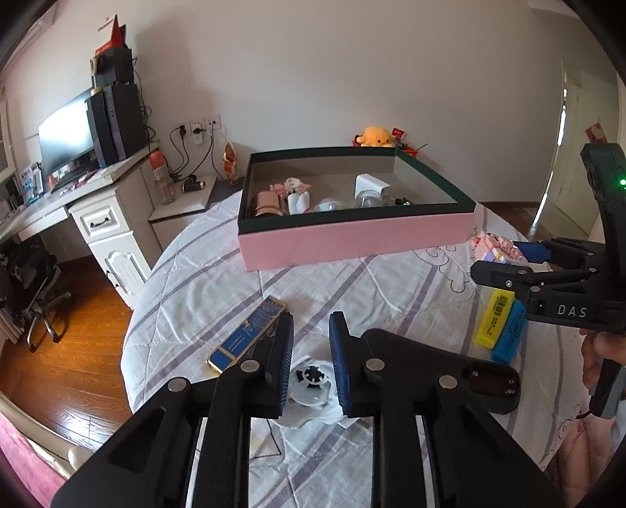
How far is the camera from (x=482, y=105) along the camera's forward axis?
3.903 feet

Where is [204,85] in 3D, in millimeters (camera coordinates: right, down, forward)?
(-536, -891, 927)

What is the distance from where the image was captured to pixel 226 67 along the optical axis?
0.891 m

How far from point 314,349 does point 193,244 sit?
20.5 cm

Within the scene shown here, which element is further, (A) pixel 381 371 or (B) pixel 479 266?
(B) pixel 479 266

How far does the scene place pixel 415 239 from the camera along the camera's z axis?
0.258 meters

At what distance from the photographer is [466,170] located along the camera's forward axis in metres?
1.549

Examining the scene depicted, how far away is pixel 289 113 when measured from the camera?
1.130 m

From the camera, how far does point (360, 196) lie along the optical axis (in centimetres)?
30.8

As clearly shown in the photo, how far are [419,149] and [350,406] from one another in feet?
5.595

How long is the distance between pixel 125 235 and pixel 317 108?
1.141 meters

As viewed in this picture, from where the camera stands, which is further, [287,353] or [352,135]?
[352,135]

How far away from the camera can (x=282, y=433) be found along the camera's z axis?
4.93 inches

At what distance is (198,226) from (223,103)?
1074 millimetres

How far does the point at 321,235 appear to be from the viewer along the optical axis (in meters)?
0.235

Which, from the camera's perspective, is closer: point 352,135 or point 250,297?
point 250,297

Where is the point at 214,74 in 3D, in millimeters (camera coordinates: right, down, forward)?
(-477, -937, 903)

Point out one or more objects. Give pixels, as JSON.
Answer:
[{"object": "white holder", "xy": [311, 385]}]
